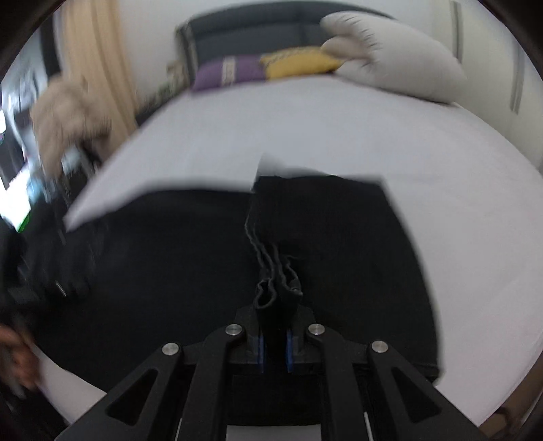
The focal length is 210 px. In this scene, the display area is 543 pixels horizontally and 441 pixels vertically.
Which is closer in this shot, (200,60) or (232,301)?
(232,301)

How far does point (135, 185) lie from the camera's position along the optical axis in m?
0.350

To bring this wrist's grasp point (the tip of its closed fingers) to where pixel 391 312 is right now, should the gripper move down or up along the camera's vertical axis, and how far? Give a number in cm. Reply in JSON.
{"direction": "down", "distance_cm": 2.9}

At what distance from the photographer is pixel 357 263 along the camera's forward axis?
0.174 m

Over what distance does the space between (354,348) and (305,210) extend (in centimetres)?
16.2

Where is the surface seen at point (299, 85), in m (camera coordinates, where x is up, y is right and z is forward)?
(0.682, 0.136, 0.776)

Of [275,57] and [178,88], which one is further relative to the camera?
[178,88]

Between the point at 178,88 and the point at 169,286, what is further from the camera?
the point at 178,88

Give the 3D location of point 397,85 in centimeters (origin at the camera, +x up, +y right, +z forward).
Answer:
(65.7, 56.8, 61.7)

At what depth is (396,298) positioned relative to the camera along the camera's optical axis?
0.491 ft

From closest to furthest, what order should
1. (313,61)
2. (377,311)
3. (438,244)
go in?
(377,311) → (438,244) → (313,61)

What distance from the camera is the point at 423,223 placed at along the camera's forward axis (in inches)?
8.32

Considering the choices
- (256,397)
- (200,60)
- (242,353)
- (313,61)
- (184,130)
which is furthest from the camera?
(200,60)

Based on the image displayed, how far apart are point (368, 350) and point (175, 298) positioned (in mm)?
162

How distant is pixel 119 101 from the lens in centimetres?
106.6

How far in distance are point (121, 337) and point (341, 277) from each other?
21.5 cm

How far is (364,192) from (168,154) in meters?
0.417

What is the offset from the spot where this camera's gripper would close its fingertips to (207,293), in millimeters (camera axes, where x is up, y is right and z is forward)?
(-16, -55, 40)

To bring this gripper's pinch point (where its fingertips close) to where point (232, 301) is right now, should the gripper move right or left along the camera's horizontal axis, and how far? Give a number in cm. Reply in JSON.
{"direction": "left", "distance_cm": 3.2}

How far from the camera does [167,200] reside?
25.8cm

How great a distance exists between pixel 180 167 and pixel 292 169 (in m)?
0.217

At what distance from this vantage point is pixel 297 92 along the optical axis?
68.0cm

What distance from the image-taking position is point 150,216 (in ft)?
0.799

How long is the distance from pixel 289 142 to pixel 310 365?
0.376 m

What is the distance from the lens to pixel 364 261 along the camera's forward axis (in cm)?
17.5

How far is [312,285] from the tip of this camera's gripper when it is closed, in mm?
50

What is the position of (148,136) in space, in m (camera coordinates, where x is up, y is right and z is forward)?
(0.332, -0.417, 0.569)
